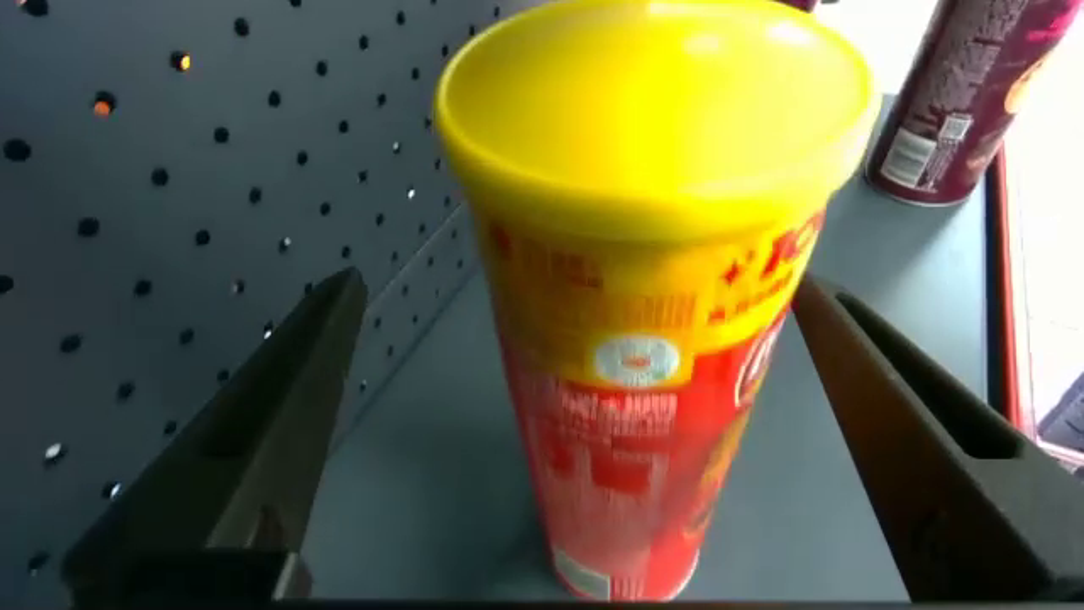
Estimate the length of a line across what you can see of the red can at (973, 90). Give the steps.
Physical size: about 6.2 cm
Edge pixels: (916, 58), (1015, 114)
Size in pixels = sqrt((1015 - 916)^2 + (114 - 58)^2) = 114 px
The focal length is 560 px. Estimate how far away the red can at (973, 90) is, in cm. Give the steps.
Distance from the camera = focal length * physical size / size in pixels = 560 * 6.2 / 114 = 30.5 cm
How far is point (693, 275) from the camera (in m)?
0.081
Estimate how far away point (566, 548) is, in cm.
17.4
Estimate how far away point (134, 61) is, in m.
0.168
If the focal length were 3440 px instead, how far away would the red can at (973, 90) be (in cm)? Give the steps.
Distance from the camera = focal length * physical size / size in pixels = 3440 * 6.2 / 114 = 187.1 cm
